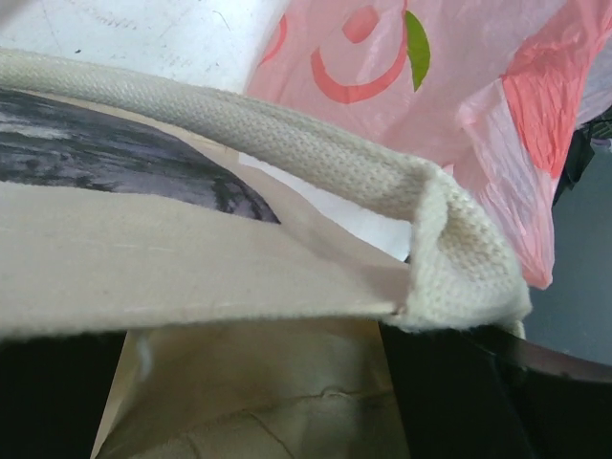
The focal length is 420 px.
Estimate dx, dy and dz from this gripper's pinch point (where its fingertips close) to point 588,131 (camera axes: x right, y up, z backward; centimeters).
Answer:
(37.6, 14.3, -41.0)

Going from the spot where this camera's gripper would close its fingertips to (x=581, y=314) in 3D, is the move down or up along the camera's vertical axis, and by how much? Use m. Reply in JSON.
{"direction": "down", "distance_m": 0.095}

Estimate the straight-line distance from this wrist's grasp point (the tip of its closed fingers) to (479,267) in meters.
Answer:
0.084

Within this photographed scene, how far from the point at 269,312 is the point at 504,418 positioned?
0.043m

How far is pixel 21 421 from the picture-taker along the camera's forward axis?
0.258 ft

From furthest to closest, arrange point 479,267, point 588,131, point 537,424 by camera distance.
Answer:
point 588,131
point 479,267
point 537,424

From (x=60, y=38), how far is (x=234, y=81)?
0.449ft

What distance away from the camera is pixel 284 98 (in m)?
0.358

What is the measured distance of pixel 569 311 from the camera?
0.572 meters

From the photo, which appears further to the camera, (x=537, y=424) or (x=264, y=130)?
(x=264, y=130)

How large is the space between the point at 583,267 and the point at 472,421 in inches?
23.56

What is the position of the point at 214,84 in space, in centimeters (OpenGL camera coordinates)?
(-7.8, 12.3, -34.6)

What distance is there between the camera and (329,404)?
118 millimetres

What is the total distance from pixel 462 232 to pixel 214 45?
322 mm

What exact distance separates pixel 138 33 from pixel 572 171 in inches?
20.82

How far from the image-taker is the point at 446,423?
0.093 meters

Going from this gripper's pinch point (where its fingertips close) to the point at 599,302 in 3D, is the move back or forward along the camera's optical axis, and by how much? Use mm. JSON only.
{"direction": "forward", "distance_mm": 449}

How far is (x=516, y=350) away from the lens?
0.260 feet

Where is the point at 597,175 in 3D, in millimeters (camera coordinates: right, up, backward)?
(379, 70, -575)

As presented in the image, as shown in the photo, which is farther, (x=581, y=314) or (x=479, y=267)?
(x=581, y=314)

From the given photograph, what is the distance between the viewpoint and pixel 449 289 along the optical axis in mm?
81

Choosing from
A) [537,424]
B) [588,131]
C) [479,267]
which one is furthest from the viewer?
[588,131]

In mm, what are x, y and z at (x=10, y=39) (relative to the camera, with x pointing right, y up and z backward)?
(-213, 137, -279)

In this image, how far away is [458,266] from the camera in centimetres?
8.3

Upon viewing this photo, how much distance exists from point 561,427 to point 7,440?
0.095 metres

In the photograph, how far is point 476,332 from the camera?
0.297ft
